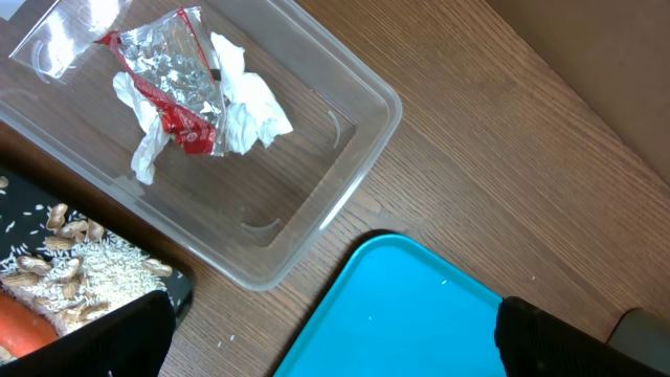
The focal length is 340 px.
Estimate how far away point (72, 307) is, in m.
0.303
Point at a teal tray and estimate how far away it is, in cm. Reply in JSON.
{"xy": [401, 323], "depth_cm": 36.5}
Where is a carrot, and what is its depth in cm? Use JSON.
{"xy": [26, 330], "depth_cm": 28.4}
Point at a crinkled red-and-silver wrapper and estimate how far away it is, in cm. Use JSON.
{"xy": [163, 51], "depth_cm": 27.1}
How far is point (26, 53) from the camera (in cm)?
30.7
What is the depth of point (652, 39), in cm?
30.1
